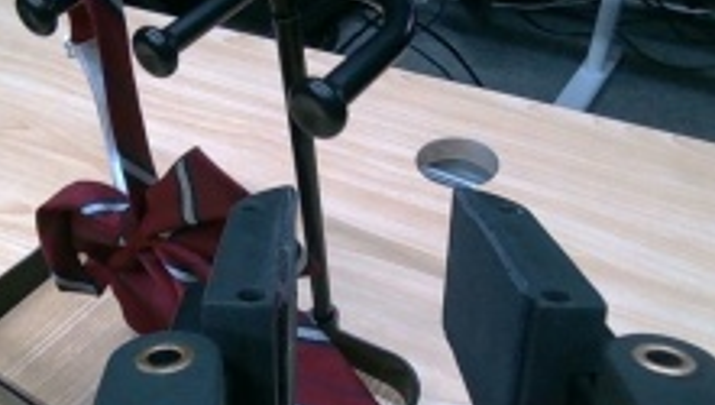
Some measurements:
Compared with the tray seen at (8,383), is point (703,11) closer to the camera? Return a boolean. False
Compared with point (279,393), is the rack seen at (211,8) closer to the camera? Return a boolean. False
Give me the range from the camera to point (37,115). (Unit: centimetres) Roughly 48.1 cm from the viewpoint.
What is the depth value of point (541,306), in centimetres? The depth is 7.5 cm.
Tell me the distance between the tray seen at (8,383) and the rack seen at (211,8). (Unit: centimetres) Around 19.3 cm, point to point.
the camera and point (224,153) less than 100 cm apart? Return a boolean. True
